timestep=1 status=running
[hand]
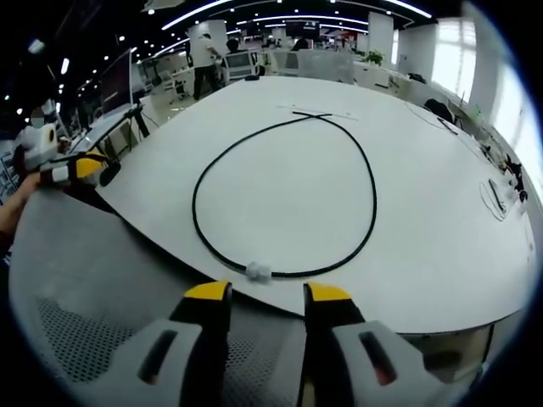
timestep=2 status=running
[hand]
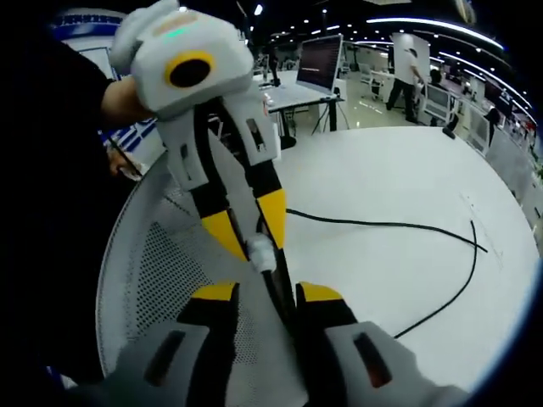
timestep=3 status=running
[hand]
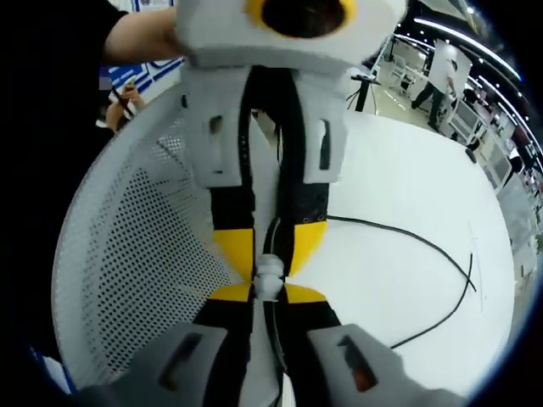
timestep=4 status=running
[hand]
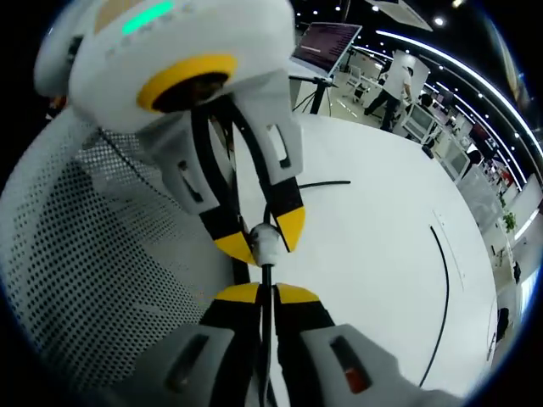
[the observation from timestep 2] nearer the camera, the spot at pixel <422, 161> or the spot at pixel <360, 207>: The spot at pixel <360, 207>
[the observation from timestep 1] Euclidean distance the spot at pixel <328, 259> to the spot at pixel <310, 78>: 1.095 m
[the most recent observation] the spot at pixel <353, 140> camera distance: 0.502 m
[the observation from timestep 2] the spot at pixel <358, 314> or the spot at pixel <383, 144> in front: The spot at pixel <358, 314>
